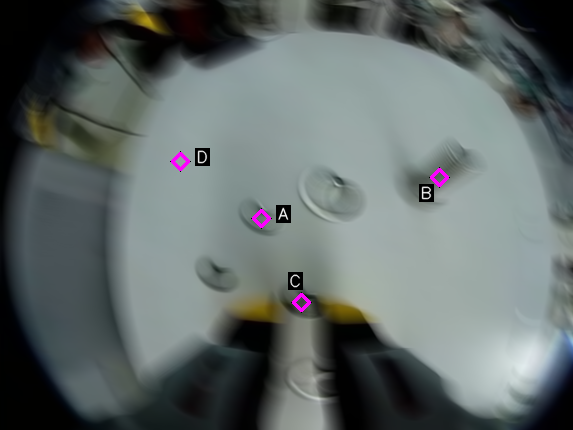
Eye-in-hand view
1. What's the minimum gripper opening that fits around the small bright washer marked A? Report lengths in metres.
about 0.019 m
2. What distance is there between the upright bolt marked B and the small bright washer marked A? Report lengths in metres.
about 0.132 m
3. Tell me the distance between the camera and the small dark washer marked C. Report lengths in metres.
about 0.122 m
